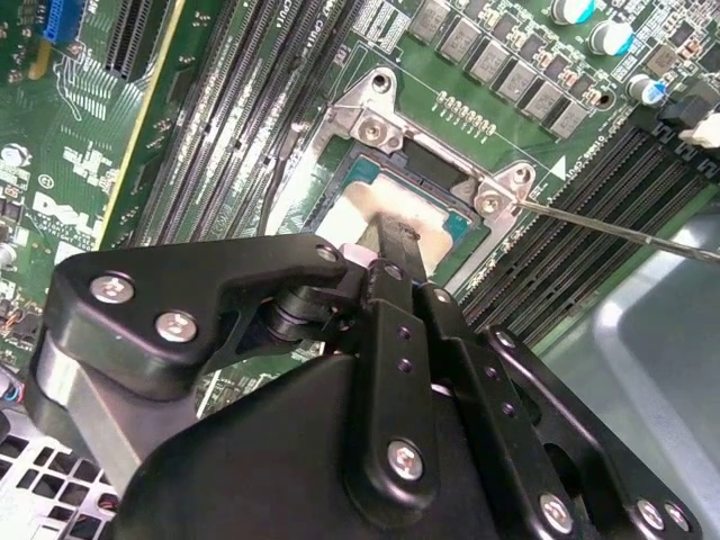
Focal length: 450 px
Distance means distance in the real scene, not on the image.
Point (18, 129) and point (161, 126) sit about 0.06 m from each other.
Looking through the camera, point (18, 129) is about 0.15 m away.
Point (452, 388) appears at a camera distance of 0.09 m.
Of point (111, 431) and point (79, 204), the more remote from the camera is point (79, 204).
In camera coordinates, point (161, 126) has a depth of 0.13 m.
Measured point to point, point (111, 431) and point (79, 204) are 0.13 m apart.
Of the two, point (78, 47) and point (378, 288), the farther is point (78, 47).
